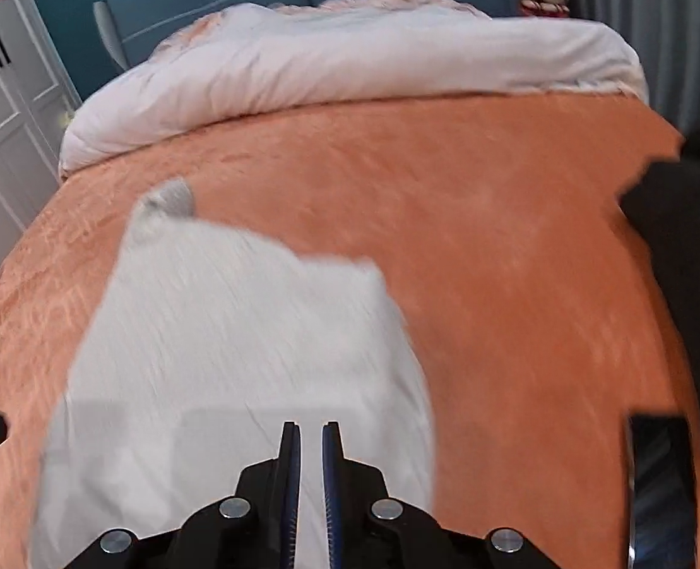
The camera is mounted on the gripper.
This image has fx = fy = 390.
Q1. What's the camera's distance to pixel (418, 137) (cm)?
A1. About 64.2 cm

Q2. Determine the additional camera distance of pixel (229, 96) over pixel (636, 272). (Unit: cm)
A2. About 40.1 cm

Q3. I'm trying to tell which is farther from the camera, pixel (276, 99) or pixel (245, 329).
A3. Pixel (276, 99)

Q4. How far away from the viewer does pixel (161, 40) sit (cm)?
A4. About 131.9 cm

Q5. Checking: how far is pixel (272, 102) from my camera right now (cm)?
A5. About 79.1 cm

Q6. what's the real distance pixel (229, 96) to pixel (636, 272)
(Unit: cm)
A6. About 82.7 cm

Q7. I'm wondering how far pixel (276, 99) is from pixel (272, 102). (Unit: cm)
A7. About 1.2 cm

